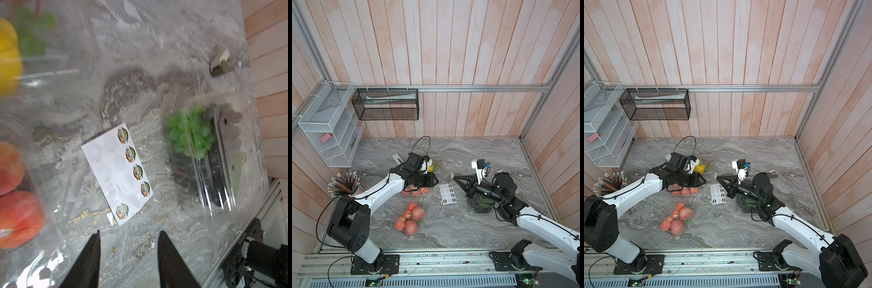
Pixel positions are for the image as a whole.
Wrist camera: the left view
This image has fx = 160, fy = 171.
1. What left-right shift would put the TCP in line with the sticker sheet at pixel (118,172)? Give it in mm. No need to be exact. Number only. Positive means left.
15
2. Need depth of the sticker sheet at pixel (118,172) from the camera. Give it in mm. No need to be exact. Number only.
226
